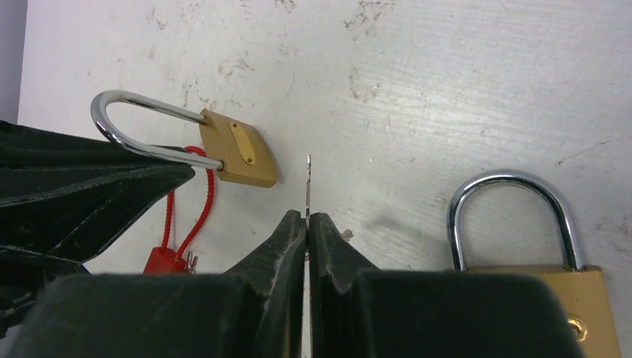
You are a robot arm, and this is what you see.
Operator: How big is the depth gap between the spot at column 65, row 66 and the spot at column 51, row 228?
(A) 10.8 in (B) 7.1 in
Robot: A
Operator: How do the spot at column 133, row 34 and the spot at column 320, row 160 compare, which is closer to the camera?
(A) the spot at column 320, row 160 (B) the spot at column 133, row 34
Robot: A
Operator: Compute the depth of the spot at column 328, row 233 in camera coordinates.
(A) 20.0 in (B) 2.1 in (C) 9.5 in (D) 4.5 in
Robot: D
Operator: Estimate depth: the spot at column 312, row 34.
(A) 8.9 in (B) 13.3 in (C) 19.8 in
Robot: A
